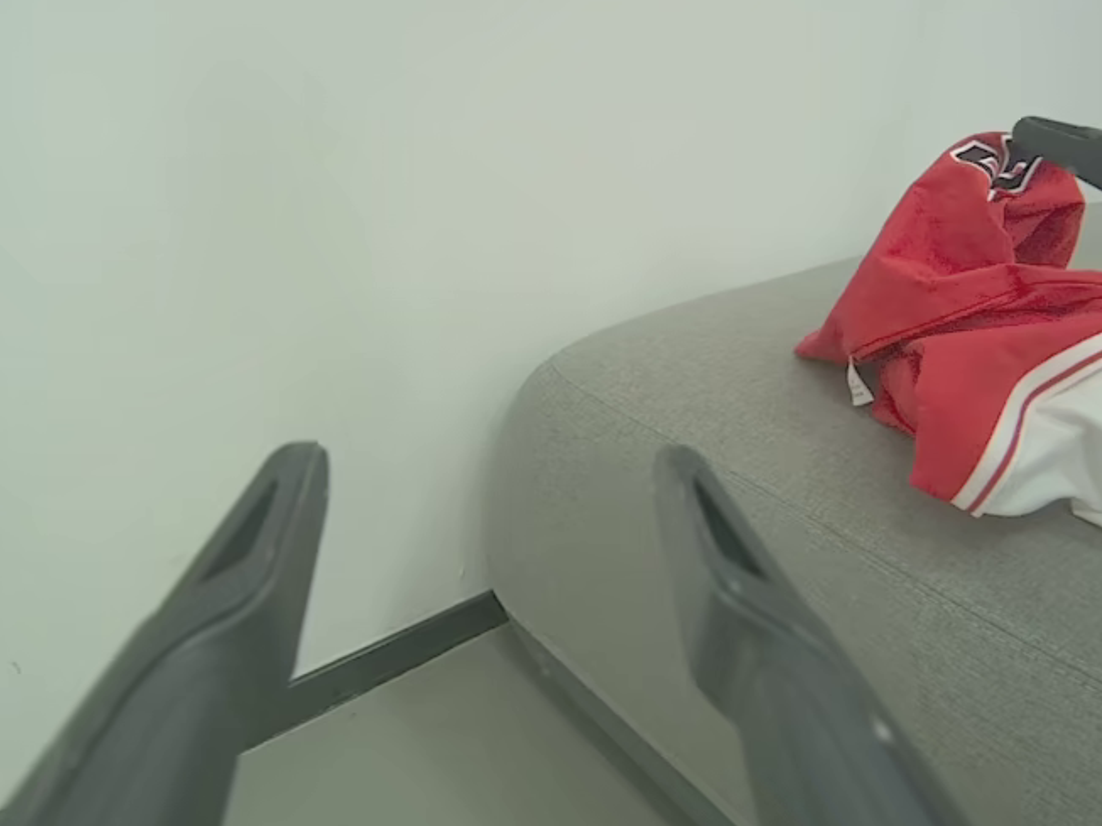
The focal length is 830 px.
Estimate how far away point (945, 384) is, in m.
0.421
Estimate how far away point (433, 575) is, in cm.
78.1
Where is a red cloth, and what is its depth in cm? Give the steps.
Pixel: (964, 304)
Edges: (874, 414), (1084, 211)
Size in the image = sqrt((1084 - 874)^2 + (414 - 211)^2) = 292 px
Real size: about 17.4 cm
Depth = focal length * real size / size in the image = 830 * 17.4 / 292 = 49.5 cm
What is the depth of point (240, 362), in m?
0.579
